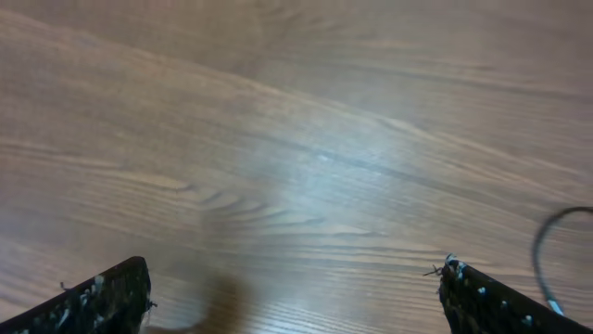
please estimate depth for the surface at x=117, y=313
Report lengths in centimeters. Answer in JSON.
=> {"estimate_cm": 8.1}
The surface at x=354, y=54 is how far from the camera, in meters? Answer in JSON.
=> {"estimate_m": 0.440}
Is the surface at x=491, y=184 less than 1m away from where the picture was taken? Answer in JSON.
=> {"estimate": true}
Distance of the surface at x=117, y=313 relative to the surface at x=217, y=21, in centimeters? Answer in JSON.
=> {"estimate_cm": 43.3}
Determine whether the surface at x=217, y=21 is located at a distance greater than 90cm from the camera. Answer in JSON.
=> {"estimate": false}
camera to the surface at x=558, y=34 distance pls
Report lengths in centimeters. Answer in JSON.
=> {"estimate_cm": 47.0}
